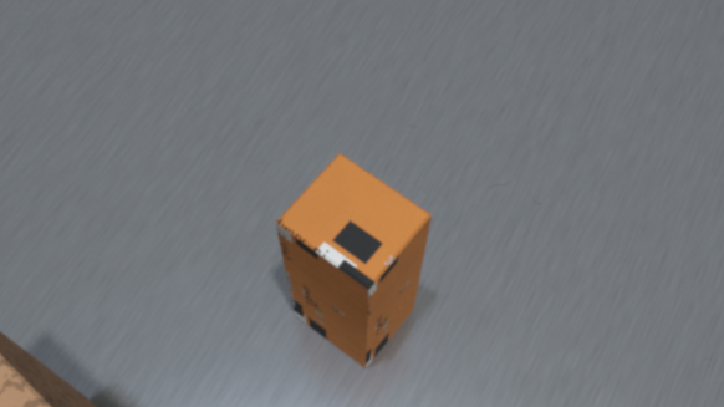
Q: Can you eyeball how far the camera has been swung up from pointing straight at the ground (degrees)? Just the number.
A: 28
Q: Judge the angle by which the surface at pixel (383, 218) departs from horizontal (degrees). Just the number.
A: 0
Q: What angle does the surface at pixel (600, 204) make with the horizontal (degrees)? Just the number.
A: 0
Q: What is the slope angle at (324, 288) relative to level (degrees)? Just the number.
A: 90
